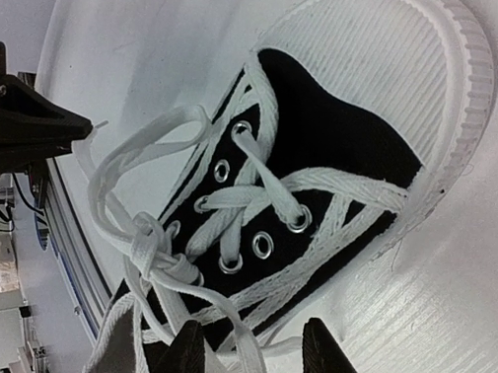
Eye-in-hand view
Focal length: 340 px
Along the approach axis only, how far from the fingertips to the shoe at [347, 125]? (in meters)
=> 0.029 meters
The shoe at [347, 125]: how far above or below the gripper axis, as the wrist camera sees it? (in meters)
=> up by 0.054 meters
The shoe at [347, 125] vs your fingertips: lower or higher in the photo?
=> higher
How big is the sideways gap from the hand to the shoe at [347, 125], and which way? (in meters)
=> right by 0.025 meters
